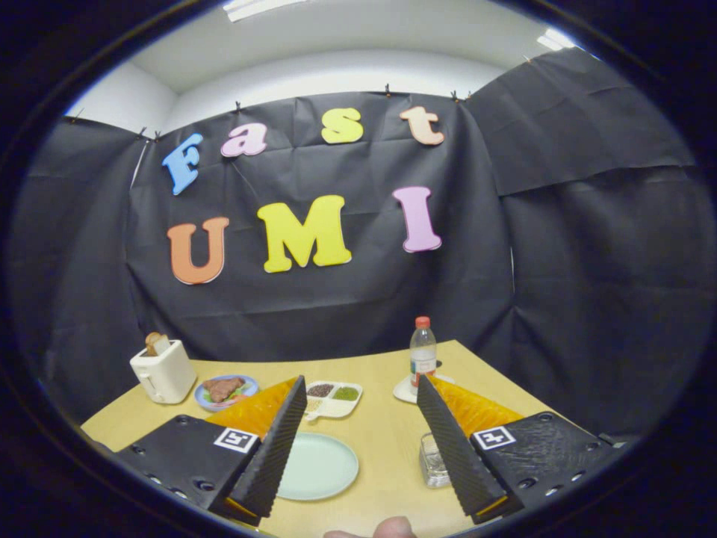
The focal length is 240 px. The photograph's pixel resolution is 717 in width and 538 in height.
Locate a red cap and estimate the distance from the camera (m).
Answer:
(423,323), 0.502 m

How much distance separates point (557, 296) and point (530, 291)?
14.3 centimetres

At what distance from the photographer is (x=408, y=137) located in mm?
893

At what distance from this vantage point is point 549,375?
0.637 metres

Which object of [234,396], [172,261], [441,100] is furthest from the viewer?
[441,100]

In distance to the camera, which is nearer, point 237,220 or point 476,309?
point 237,220

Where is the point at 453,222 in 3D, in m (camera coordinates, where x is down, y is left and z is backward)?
(-0.225, -0.394, -0.932)

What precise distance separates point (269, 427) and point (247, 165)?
1017mm

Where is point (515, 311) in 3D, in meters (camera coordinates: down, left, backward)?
(0.209, -0.687, -0.877)

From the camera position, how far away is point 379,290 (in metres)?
0.910

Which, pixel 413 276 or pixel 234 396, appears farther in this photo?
pixel 413 276

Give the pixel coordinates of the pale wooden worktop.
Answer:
[390, 441]

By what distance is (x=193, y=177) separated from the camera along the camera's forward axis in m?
0.776

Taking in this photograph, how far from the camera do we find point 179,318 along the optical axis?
0.798 metres

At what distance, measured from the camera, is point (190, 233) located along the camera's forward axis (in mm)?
800

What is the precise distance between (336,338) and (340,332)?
0.030 metres

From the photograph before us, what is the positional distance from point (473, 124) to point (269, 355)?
60.08 inches

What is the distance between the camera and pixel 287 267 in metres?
0.875

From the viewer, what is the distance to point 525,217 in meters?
0.773
